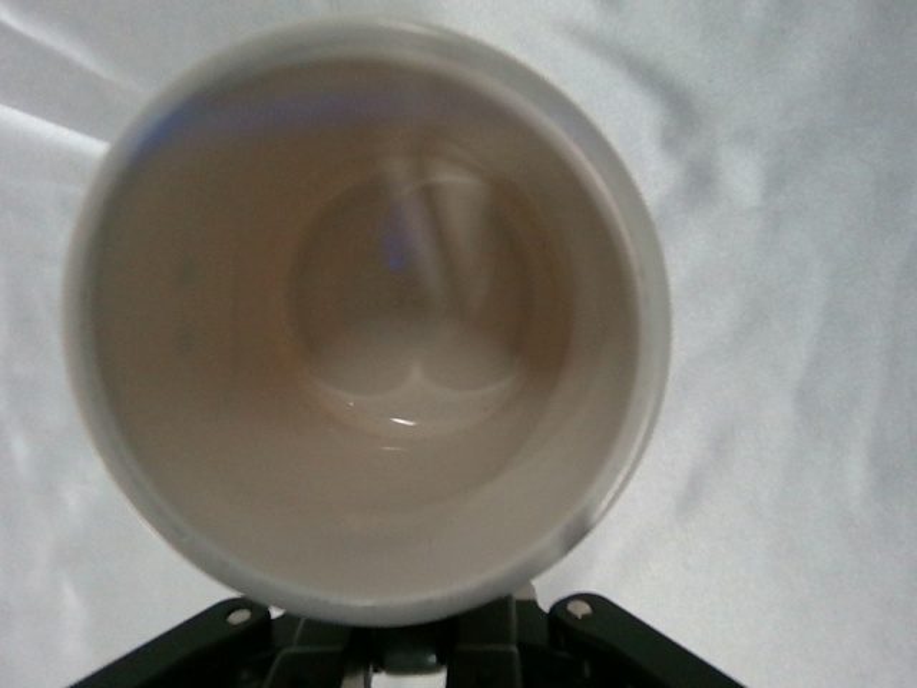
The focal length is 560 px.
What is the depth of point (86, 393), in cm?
9.0
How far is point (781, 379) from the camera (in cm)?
22.9
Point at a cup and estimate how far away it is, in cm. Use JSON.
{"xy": [367, 297], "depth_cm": 16.9}
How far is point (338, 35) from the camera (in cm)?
9.5
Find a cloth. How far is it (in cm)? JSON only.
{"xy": [760, 538], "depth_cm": 23.5}
